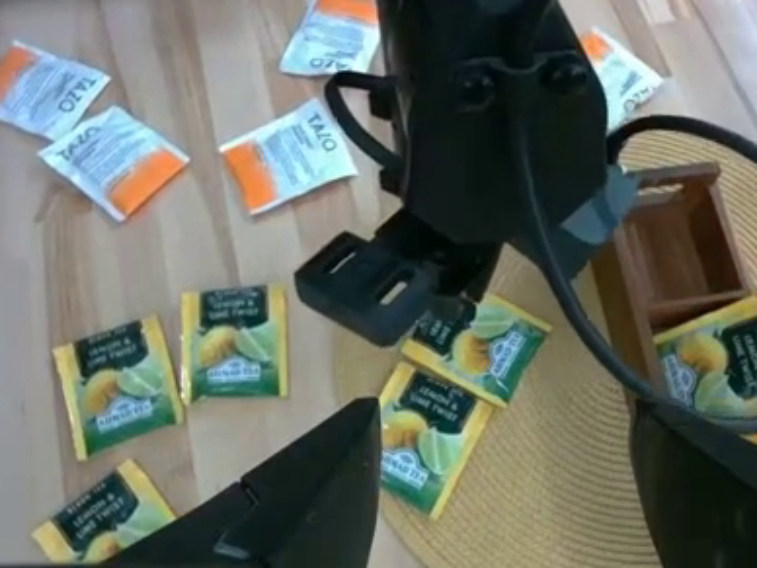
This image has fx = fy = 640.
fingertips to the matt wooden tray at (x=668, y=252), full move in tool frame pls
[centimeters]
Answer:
Go 12.5 cm right, 4.8 cm down and 30.8 cm forward.
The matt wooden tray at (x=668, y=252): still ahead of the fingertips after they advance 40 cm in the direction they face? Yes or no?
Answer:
No
